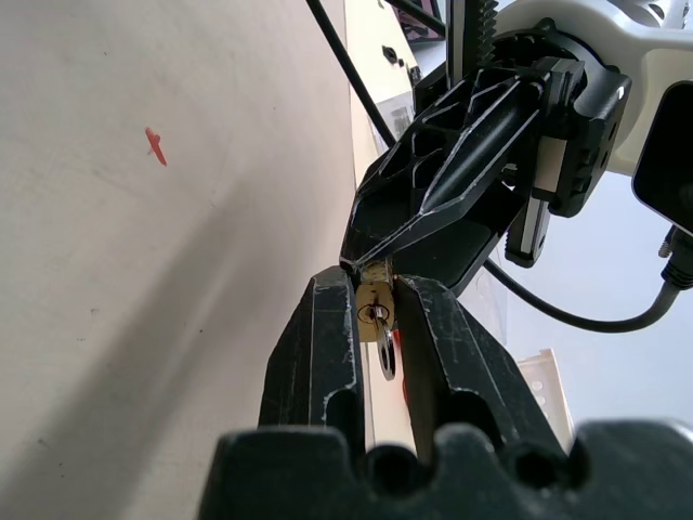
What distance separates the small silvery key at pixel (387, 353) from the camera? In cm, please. Roughly 10.0 cm from the viewpoint.
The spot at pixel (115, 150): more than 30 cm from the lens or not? Nope
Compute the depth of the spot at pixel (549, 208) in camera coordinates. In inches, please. Estimated at 5.3 in.
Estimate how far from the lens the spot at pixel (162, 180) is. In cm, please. About 17.3 cm.
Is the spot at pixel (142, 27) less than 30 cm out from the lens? Yep
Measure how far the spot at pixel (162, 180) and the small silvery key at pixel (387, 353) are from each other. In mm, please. About 124 mm.
